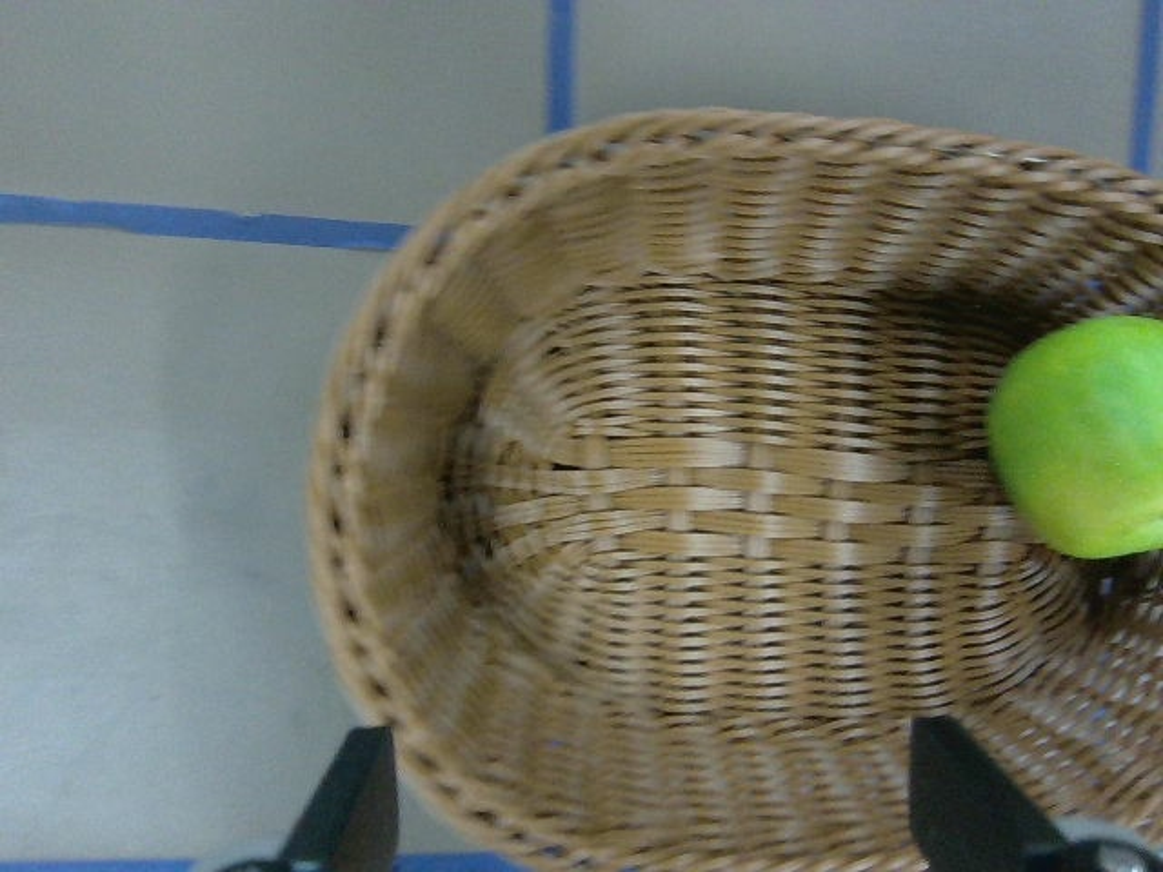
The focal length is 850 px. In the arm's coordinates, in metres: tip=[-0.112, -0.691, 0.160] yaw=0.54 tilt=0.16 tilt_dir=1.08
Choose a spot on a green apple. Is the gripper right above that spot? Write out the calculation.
Green apple: pixel (1076, 407)
Going straight down, the gripper lands at: (564, 584)
Error right in the picture ~ 0.166 m
Error up in the picture ~ 0.060 m
Picture right, in the arm's axes = (cos(yaw), sin(yaw)) = (cos(0.54), sin(0.54)) = (0.858, 0.514)
Picture up, in the arm's axes = (-sin(yaw), cos(yaw)) = (-0.514, 0.858)
Move = error right * picture right + error up * picture up = 0.166 * (0.858, 0.514) + 0.060 * (-0.514, 0.858) = (0.112, 0.137) m
Goal = tip + move = (-0.112, -0.691) + (0.112, 0.137) = (0.000, -0.554) m
Distance to move = sqrt(0.112**2 + 0.137**2) = 0.177 m
Lined up (within 0.02 m)? 0.177 >= 0.02, so no
